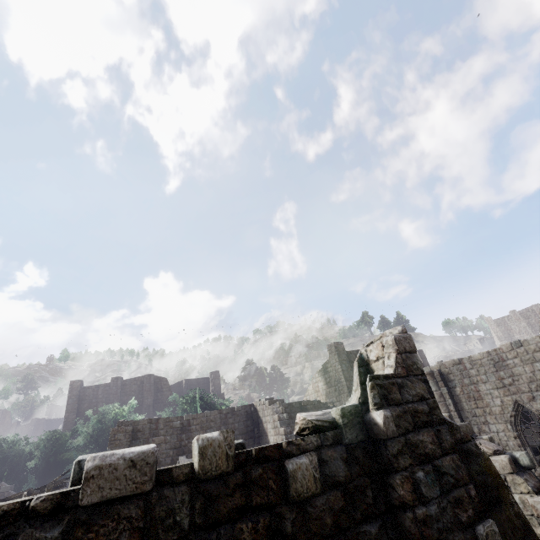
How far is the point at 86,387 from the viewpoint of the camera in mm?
37156

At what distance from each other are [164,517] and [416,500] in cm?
291

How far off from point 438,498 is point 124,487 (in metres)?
3.70

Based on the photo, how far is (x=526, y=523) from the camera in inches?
158

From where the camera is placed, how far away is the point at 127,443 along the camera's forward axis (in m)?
17.6

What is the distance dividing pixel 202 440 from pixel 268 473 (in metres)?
0.88

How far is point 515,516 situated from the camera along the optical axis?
13.2 feet

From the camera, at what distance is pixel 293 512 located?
117 inches

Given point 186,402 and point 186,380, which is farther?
point 186,380

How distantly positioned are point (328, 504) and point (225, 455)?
1416 millimetres

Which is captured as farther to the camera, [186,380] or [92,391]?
[186,380]

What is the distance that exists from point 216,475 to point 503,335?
82.2m

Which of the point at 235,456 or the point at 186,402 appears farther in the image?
the point at 186,402

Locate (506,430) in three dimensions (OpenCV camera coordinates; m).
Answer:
(12.92, 8.78, 14.74)

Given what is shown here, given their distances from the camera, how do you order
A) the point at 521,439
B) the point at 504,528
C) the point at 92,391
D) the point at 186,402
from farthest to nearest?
the point at 92,391
the point at 186,402
the point at 521,439
the point at 504,528

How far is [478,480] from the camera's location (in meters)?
4.15

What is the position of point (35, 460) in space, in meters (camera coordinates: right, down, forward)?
(-20.53, 16.68, 23.67)

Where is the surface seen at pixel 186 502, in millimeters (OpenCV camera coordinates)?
(-823, 2280, 2648)

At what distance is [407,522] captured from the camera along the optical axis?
3201 millimetres

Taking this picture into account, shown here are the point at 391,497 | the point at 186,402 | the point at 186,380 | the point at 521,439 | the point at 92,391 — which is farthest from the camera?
the point at 186,380

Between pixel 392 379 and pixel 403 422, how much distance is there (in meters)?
0.58

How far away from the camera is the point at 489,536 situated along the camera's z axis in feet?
11.0

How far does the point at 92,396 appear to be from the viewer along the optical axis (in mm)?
36812
